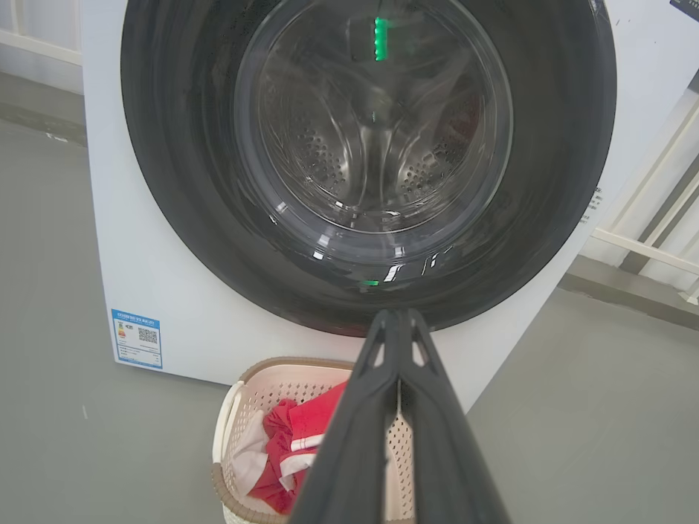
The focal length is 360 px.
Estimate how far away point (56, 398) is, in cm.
52.1
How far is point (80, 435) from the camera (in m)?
0.49
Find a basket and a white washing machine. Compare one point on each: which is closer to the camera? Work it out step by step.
Basket: at (294, 377), depth ≈ 55.7 cm
White washing machine: at (349, 147), depth ≈ 44.3 cm
Comparison: 44.3 < 55.7
Answer: white washing machine
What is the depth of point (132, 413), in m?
0.54
